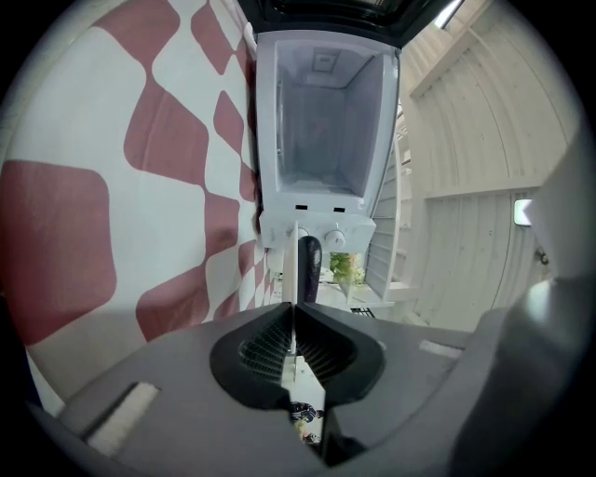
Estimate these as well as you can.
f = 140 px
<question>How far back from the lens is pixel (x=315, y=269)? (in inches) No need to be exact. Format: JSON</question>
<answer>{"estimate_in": 7}</answer>
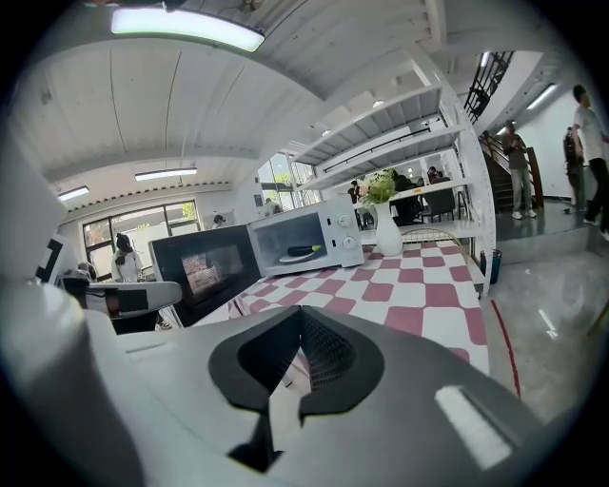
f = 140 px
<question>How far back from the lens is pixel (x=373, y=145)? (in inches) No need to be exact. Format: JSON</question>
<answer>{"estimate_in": 62}</answer>
